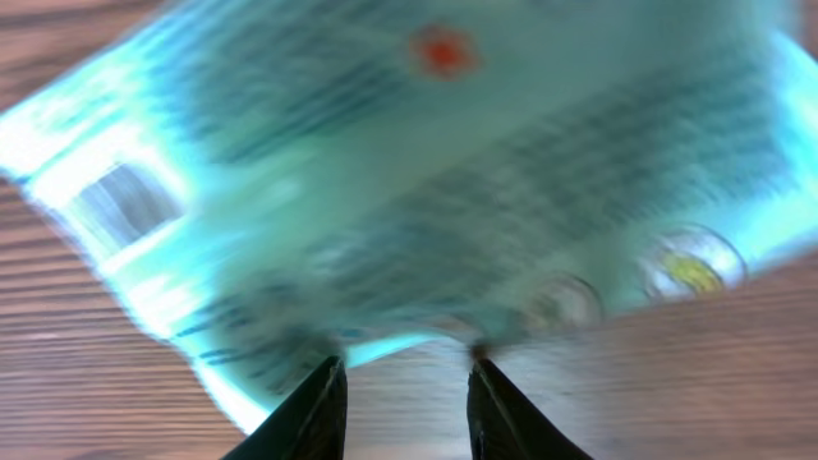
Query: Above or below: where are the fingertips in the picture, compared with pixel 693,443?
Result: above
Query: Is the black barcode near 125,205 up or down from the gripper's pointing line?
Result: up
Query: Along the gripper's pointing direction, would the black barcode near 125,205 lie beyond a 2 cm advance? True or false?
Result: false
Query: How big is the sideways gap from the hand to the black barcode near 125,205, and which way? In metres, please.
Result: left by 0.059 m
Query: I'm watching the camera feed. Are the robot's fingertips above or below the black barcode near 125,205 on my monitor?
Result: below
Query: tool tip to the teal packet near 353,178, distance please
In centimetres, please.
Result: around 4.8 cm
